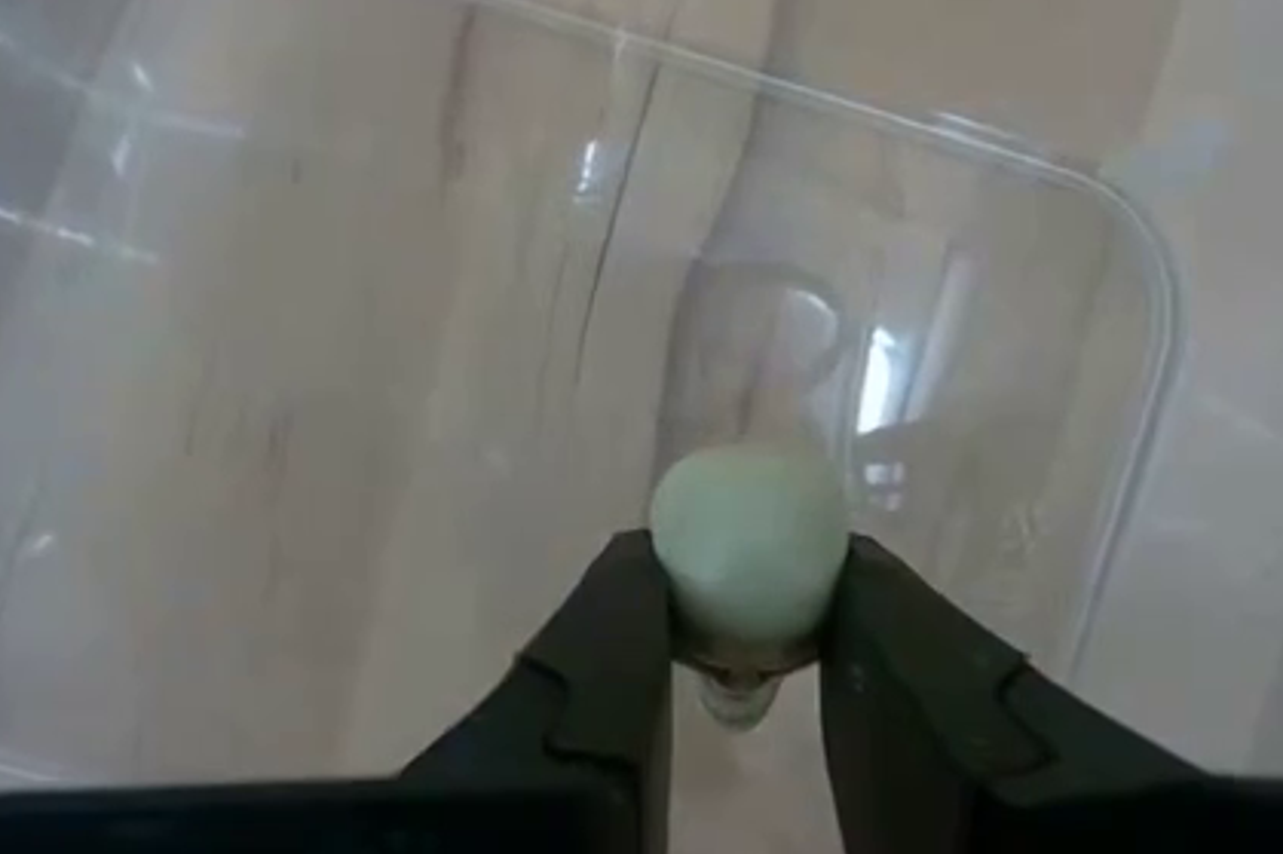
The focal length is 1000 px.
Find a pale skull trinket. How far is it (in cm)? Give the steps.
Position in the image: (745, 537)
Endpoints: (733, 445), (781, 682)
Apparent size = sqrt((781 - 733)^2 + (682 - 445)^2) = 242 px
Real size: about 2.4 cm
Distance = focal length * real size / apparent size = 1000 * 2.4 / 242 = 9.9 cm
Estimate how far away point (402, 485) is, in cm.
13.6
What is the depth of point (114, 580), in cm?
13.5
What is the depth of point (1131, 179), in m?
0.139
